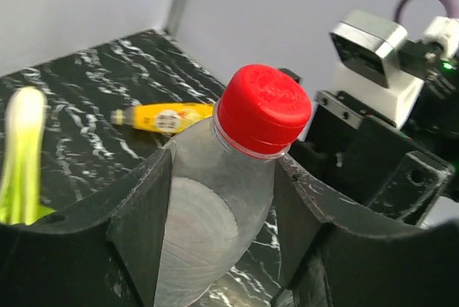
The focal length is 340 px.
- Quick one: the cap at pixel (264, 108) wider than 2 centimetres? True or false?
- True
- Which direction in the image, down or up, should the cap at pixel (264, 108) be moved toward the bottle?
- Down
